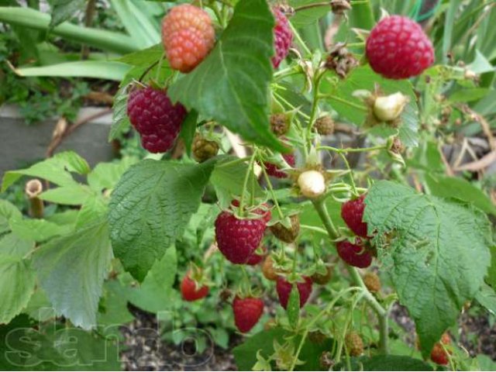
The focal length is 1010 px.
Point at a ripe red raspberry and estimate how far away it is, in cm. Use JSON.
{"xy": [187, 36], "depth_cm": 32.0}
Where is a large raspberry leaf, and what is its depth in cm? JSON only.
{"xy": [428, 253], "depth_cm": 35.4}
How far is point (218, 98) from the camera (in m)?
0.304
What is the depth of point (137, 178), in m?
0.372
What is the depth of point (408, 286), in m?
0.352
